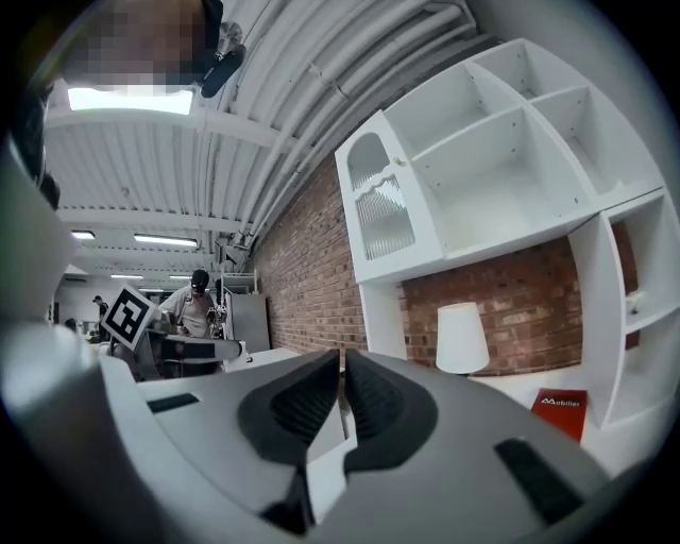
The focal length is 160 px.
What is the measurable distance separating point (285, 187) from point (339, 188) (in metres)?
0.792

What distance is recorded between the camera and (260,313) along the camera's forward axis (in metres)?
2.162

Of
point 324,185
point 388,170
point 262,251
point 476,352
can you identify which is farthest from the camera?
point 262,251

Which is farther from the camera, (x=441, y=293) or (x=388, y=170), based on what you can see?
(x=441, y=293)

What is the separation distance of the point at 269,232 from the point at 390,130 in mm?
2424

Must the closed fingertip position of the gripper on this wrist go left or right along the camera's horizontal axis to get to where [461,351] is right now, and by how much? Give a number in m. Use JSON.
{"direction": "right", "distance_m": 0.321}

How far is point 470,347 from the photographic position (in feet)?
1.072

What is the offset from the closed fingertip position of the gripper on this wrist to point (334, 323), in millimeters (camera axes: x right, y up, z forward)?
(-51, -362, 1050)

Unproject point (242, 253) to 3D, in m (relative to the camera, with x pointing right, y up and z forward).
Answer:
(-2.220, 0.325, 3.248)

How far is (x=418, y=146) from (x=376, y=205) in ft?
1.549

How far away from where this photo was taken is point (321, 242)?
1.323 metres

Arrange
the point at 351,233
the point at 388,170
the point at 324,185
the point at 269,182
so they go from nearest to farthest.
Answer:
the point at 388,170
the point at 351,233
the point at 324,185
the point at 269,182

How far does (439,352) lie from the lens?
0.397 metres

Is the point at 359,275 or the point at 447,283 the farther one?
the point at 447,283

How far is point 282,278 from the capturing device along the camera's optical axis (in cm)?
194.8

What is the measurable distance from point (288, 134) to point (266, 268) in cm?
197.9

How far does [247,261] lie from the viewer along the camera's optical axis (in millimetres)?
3713

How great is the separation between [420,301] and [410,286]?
85 mm

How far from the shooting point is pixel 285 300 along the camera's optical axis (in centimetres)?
184.5

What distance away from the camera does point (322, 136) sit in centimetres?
118.1

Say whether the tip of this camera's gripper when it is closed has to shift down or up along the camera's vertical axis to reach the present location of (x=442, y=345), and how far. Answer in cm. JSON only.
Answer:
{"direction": "down", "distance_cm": 16.9}

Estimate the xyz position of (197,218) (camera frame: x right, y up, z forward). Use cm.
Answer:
(-252.3, 86.5, 216.2)

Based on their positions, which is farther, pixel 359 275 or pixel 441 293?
pixel 441 293

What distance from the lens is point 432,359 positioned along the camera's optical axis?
2.032 feet

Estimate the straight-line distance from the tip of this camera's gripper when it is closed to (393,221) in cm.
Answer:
44.3

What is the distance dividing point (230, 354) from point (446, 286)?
2.438 feet

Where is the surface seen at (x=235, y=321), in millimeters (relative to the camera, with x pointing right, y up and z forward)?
(-1448, -728, 1884)
